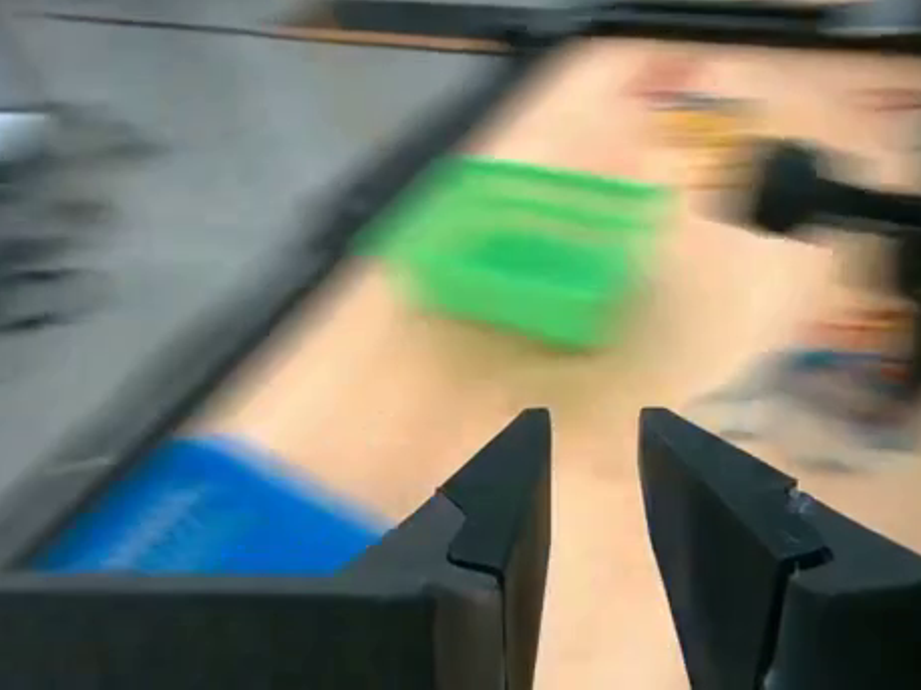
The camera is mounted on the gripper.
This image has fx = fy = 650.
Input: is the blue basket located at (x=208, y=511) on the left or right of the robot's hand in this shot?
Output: left
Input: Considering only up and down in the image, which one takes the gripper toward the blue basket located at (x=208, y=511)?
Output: down
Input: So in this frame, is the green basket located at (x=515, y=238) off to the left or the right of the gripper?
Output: left
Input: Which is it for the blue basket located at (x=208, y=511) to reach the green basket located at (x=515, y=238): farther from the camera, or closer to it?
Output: farther
